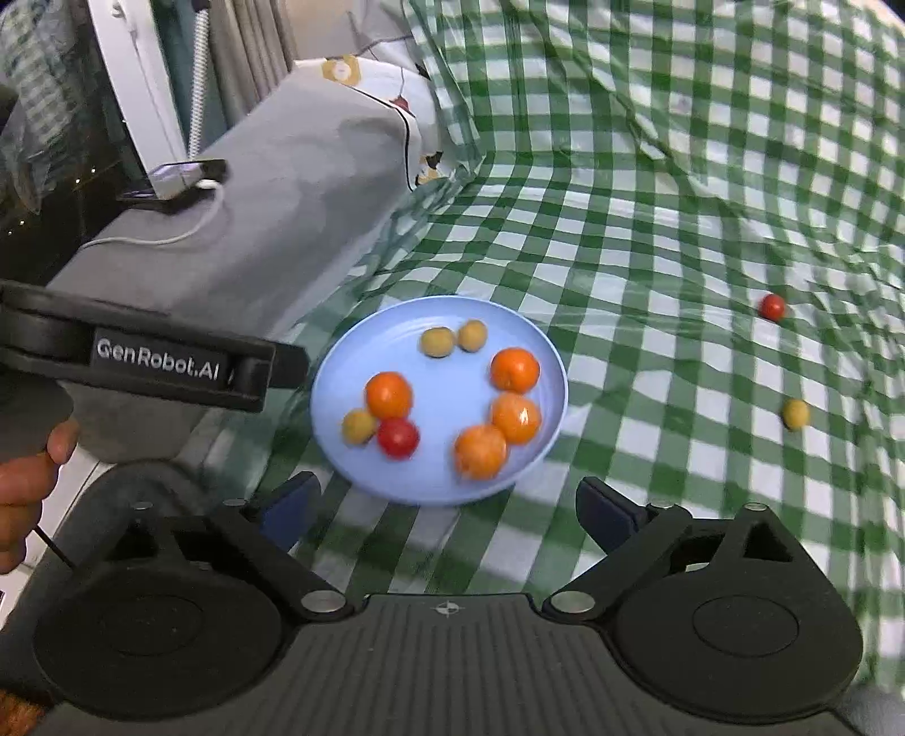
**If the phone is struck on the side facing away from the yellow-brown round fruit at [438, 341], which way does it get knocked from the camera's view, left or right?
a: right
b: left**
a

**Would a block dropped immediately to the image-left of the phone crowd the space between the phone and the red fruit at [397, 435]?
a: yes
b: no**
b

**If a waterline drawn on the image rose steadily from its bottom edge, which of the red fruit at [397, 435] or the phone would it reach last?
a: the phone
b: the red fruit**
a

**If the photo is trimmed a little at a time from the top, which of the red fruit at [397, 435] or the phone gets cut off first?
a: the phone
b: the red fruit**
a

